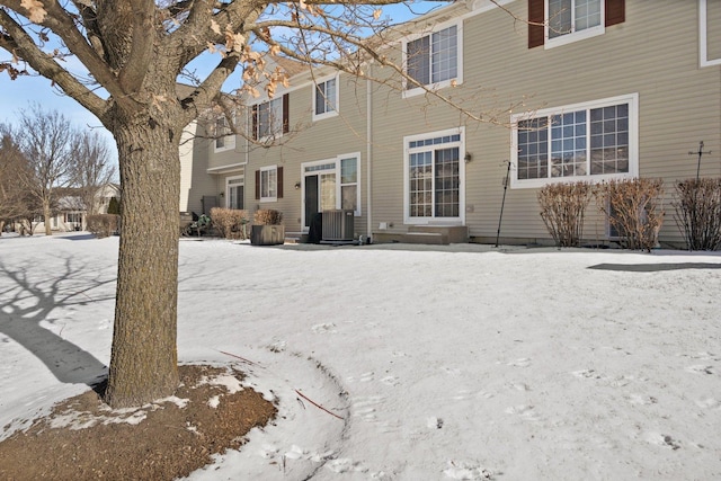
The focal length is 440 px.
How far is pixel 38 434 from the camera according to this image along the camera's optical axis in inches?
86.3

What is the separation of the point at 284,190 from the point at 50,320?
10705 mm

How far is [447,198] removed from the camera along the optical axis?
1070 cm

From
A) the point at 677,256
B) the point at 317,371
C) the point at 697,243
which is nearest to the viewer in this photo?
the point at 317,371

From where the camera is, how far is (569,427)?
85.8 inches

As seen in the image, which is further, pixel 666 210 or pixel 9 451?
pixel 666 210

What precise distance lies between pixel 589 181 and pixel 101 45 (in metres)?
8.42

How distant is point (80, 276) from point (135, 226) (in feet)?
20.1

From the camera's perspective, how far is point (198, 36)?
2506 millimetres

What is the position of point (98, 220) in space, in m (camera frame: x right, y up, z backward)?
(-9.99, 0.77, -16.94)

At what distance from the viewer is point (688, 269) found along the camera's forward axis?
462cm

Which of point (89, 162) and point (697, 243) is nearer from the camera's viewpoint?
point (697, 243)

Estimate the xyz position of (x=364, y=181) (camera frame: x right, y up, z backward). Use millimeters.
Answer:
(111, 1647, -12492)

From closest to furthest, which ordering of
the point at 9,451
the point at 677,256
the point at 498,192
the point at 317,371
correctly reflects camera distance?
the point at 9,451 < the point at 317,371 < the point at 677,256 < the point at 498,192

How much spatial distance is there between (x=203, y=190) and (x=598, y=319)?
60.8ft

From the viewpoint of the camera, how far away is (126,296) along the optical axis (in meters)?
2.42

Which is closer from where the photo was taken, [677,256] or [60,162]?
[677,256]

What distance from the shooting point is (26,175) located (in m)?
23.6

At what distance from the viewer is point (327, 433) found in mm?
2346

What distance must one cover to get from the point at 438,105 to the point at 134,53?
30.5ft

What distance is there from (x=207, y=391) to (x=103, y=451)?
2.04 ft

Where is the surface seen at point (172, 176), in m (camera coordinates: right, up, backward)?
(-1.07, 0.37, -2.54)

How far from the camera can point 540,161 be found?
9281mm
